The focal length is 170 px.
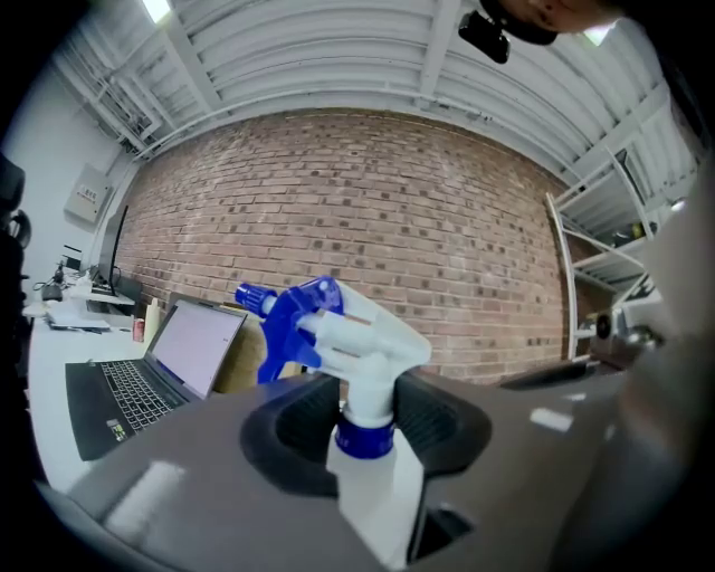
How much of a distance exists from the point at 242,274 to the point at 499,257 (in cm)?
121.7

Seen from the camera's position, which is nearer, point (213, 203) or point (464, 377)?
point (464, 377)

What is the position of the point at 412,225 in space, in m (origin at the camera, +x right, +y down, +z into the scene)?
(0.240, -0.272, 0.710)

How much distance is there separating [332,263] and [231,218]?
607 millimetres

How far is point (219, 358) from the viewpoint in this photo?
292 millimetres

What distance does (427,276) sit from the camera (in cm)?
66.6

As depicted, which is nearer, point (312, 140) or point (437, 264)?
point (437, 264)

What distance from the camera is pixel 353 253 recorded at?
0.680m

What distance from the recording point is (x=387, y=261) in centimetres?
67.5

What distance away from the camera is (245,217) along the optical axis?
715 millimetres

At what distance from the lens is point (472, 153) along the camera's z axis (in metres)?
0.830

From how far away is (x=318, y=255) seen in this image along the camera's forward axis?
676 millimetres

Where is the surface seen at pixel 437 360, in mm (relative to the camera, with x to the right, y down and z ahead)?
(309, 295, 601)

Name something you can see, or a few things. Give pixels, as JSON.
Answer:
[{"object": "spray bottle", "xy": [355, 335]}]

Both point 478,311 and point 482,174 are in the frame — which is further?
point 482,174

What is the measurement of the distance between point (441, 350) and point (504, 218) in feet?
2.660

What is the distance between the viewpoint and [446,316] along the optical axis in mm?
635
